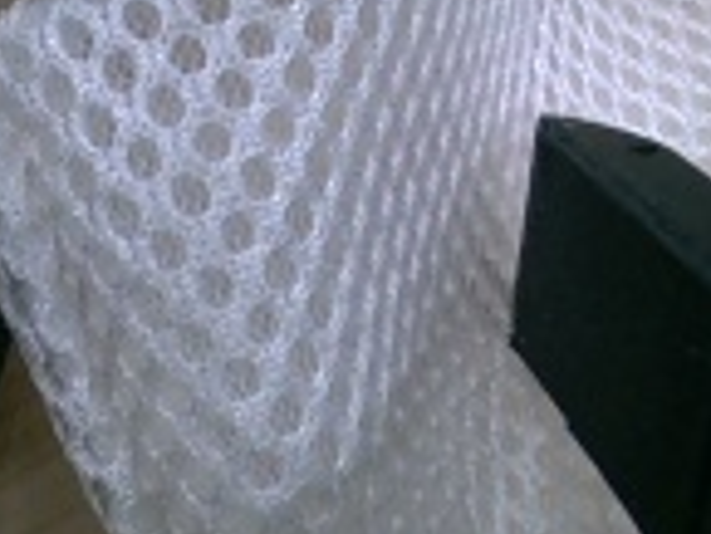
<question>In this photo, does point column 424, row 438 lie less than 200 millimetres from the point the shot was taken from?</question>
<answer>yes</answer>
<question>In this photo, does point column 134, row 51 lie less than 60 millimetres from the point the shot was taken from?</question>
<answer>no</answer>
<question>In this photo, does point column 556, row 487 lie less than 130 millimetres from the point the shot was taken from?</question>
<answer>yes</answer>
